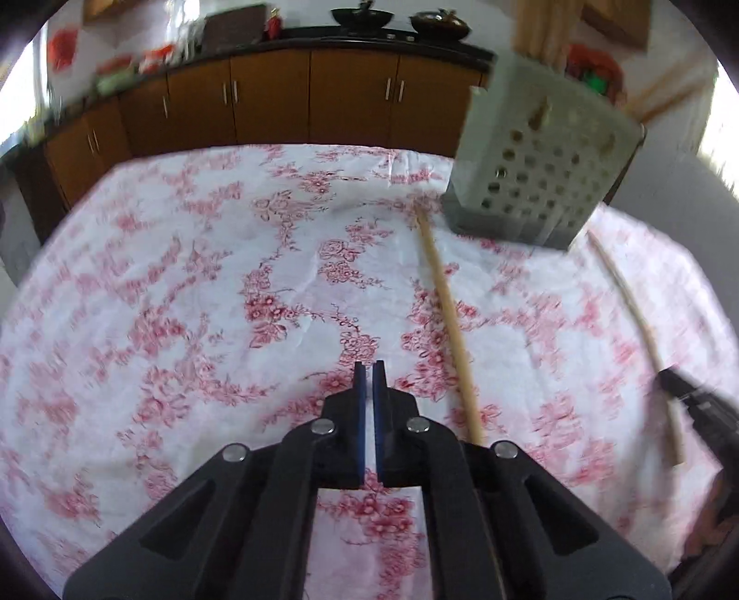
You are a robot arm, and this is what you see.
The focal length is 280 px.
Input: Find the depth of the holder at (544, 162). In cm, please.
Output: That's 15.3 cm.
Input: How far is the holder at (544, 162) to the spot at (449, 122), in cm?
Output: Around 126.7 cm.
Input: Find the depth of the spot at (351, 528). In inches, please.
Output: Around 3.6 in.
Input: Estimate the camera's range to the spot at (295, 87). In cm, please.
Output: I'd say 98.7 cm.
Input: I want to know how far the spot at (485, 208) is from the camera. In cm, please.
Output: About 19.4 cm.
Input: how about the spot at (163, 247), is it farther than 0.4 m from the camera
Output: No.
